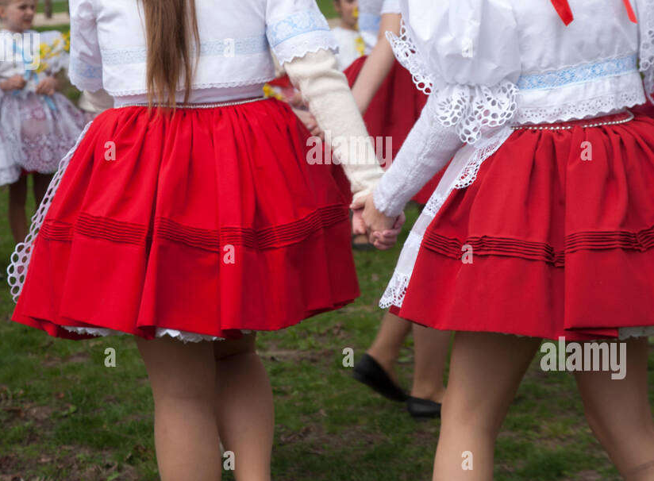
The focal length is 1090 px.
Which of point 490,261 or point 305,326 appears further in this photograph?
point 305,326

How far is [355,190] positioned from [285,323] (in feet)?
1.26

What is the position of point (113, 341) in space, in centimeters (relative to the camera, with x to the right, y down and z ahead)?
(-102, 49, 532)

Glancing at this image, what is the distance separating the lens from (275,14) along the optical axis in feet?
8.96

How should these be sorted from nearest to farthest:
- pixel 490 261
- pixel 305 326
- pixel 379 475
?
pixel 490 261 → pixel 379 475 → pixel 305 326

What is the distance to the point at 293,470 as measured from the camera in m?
3.80

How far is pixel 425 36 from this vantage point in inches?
96.2

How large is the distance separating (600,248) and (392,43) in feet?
2.46

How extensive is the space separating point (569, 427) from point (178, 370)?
5.93 feet

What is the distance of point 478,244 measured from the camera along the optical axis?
2.35 metres

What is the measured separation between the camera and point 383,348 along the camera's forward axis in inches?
168

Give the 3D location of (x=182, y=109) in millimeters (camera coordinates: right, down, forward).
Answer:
(-362, -330, 2743)

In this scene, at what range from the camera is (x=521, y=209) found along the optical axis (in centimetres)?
233

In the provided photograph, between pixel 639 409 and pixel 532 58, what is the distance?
2.75 ft

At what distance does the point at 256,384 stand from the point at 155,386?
0.36 meters

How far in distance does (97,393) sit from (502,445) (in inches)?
68.4

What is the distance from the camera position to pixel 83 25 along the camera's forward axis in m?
2.83

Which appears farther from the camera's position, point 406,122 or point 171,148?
point 406,122

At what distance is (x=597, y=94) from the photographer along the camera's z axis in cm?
244

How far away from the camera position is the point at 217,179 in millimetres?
2648

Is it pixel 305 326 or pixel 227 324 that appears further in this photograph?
pixel 305 326

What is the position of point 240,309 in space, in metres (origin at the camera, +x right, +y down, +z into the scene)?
(-0.20, 0.16, 2.60)

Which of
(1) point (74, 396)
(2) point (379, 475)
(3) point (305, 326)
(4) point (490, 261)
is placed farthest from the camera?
(3) point (305, 326)
